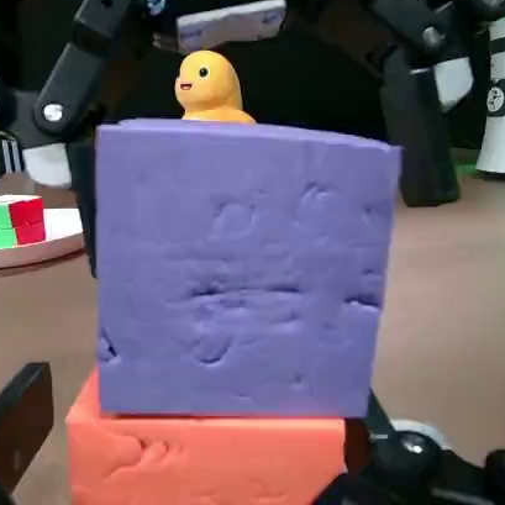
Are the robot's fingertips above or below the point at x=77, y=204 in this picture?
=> below
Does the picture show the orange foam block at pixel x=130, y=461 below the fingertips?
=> yes
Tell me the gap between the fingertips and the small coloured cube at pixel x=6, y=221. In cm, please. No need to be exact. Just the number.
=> 37
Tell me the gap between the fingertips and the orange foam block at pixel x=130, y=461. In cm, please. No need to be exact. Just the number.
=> 5
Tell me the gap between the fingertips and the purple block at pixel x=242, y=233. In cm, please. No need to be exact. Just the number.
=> 8
